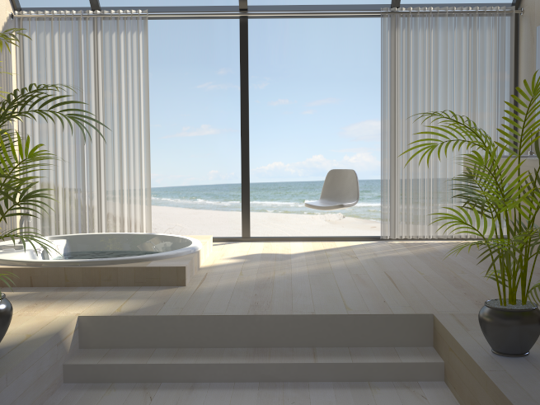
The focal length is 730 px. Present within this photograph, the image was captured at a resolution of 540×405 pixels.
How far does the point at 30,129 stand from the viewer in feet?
21.9

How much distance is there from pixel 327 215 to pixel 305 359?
13498mm

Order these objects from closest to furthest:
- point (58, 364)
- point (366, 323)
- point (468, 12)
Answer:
1. point (58, 364)
2. point (366, 323)
3. point (468, 12)

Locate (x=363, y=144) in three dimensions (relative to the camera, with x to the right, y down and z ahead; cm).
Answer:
(215, -133, 1678)

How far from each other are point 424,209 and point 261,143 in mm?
10585

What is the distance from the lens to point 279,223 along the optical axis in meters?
17.1

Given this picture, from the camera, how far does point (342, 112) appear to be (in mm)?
16790

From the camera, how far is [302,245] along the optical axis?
6.47 metres

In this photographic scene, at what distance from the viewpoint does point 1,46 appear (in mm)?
4412

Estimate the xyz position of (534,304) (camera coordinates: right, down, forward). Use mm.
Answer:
(1083, 418, 2974)

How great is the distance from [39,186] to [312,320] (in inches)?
150

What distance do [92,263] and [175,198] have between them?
480 inches

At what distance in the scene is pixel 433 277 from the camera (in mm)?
4801

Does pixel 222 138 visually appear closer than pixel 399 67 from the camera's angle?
No

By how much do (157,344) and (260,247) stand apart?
267 cm

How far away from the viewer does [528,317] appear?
289 centimetres

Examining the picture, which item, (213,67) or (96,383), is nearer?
(96,383)

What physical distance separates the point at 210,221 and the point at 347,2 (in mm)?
5932

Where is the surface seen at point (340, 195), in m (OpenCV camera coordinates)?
(0.62, -0.06, 6.39)

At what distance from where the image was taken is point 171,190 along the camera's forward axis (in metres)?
16.7

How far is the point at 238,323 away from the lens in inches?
149

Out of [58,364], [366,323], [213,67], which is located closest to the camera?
[58,364]

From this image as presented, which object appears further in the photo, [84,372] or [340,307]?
[340,307]
